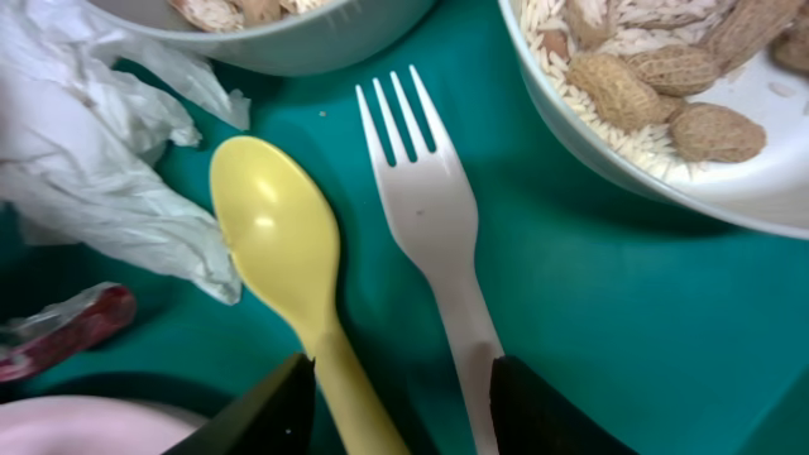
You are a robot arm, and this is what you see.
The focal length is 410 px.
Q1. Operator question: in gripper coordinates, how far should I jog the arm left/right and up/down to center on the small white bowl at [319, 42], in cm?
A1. The in-plane displacement from the gripper axis to the small white bowl at [319, 42] amounts to 1.9 cm to the left and 7.0 cm up.

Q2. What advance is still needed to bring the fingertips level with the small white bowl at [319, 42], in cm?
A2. About 3.3 cm along the axis.

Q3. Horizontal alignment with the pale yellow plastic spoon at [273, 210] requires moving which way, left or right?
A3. From what I can see, left.

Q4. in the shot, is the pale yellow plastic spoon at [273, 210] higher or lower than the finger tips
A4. In the shot, the pale yellow plastic spoon at [273, 210] appears higher than the finger tips.

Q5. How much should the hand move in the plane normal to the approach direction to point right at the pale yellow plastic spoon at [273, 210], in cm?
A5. The alignment correction needed for the pale yellow plastic spoon at [273, 210] in the gripper's frame is 3.8 cm to the left and 2.5 cm up.

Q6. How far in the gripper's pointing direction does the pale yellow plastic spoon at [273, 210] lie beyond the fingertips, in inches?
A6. 1.6 in forward.

